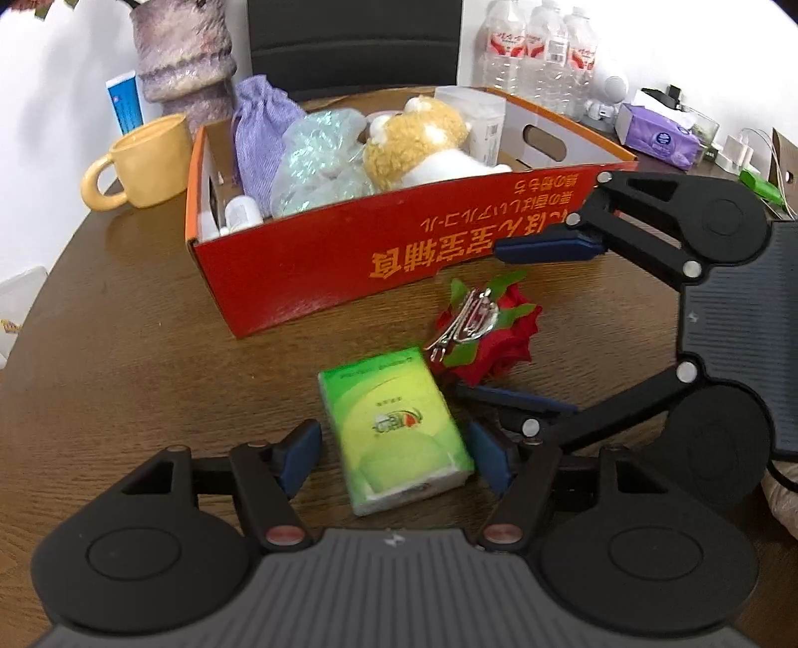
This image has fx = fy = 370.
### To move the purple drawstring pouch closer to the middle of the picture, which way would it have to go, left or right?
right

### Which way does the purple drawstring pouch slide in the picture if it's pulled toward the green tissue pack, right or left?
right

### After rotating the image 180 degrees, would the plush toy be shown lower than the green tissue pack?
yes

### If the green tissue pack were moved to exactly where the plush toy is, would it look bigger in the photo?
no

